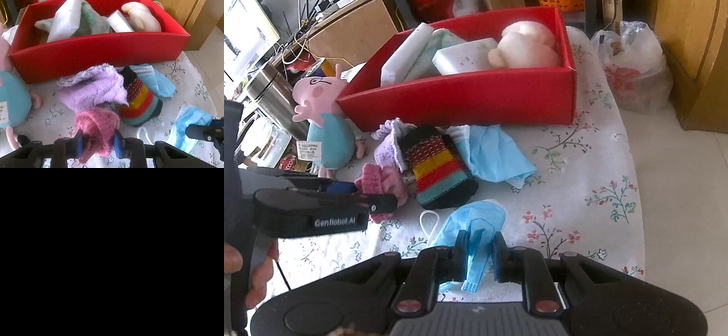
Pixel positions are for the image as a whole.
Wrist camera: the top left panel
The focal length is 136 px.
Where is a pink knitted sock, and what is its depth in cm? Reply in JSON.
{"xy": [98, 130], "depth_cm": 13.0}
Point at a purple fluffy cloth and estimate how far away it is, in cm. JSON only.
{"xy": [96, 89], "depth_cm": 15.7}
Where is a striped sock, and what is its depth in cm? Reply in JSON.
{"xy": [138, 103], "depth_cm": 16.4}
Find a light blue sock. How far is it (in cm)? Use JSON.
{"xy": [157, 82], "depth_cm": 19.5}
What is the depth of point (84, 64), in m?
0.195
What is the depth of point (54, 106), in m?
0.197
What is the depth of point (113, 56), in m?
0.194
